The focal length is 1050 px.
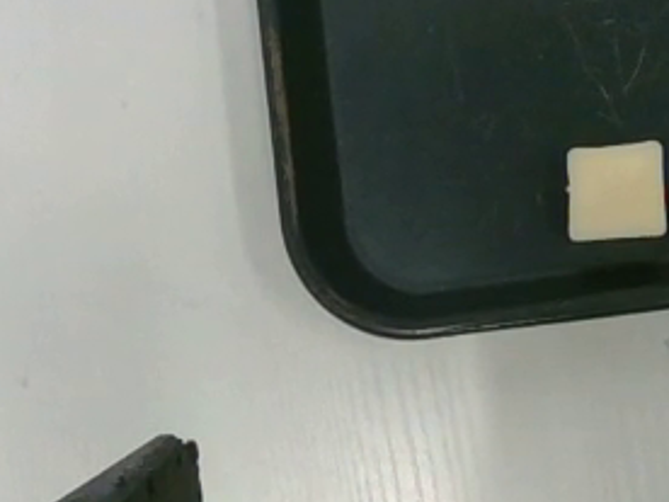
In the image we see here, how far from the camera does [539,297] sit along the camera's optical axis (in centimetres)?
30.9

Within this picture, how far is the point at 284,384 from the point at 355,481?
37 mm

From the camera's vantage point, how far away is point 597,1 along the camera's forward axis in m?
0.320

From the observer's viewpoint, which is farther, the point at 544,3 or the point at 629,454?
the point at 544,3

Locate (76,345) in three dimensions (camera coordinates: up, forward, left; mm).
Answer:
(-31, 346, 82)

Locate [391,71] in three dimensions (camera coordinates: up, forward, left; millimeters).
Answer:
(56, 332, -19)

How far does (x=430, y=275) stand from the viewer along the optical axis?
1.055 feet

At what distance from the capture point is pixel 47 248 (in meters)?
0.353

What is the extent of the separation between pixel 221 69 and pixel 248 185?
39mm

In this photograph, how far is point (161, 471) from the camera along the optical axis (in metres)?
0.131

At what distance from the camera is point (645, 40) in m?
0.315

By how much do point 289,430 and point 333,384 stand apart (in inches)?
0.78

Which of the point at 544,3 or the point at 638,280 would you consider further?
the point at 544,3

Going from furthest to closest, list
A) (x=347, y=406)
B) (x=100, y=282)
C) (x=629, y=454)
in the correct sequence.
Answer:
1. (x=100, y=282)
2. (x=347, y=406)
3. (x=629, y=454)

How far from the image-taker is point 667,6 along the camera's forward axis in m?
0.314

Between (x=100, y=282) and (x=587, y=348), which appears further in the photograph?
(x=100, y=282)

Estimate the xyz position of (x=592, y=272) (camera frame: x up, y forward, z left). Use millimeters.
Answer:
(-7, 309, -78)

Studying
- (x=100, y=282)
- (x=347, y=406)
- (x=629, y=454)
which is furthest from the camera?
(x=100, y=282)

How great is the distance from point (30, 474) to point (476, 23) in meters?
0.201

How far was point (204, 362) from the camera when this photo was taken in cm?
33.6

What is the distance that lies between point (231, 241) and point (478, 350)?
0.281 ft

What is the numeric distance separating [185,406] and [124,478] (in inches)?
8.34

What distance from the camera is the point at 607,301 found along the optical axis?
288mm
